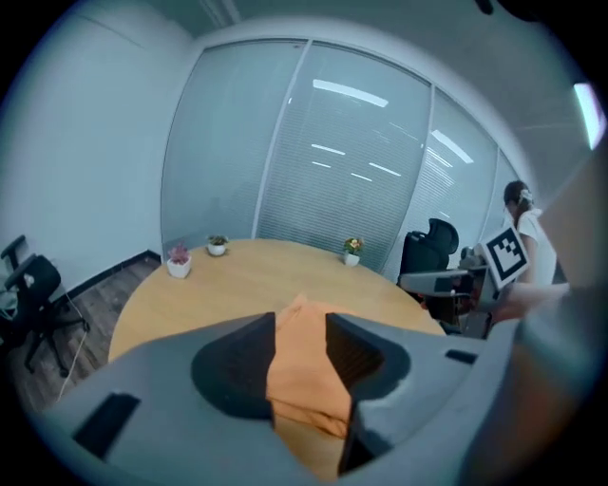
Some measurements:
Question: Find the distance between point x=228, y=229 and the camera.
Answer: 108.5cm.

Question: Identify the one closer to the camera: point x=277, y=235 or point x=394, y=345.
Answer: Point x=394, y=345.

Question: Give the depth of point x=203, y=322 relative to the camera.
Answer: 23.6cm.

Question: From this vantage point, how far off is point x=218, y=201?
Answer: 102.3cm.

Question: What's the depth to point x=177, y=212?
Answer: 107.1cm.

